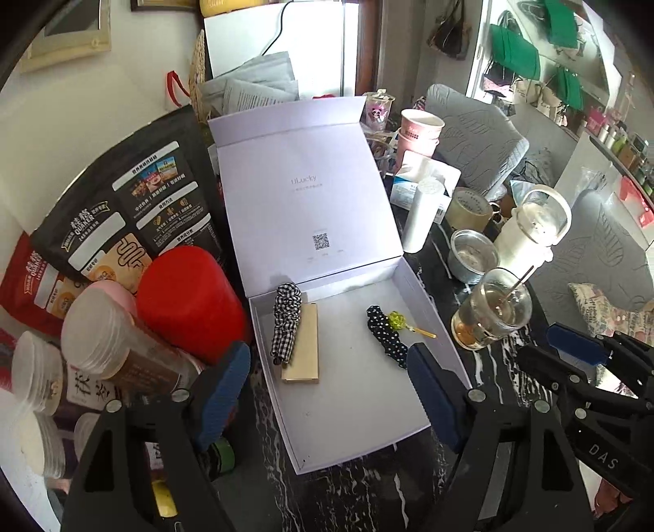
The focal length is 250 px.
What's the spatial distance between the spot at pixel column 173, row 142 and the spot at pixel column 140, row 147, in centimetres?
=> 3.9
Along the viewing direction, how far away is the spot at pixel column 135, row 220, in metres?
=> 0.212
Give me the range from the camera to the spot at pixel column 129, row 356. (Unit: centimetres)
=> 12.5
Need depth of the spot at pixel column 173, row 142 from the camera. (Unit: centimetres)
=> 20.5
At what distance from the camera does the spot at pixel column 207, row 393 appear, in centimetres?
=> 7.3
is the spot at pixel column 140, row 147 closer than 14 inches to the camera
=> Yes.
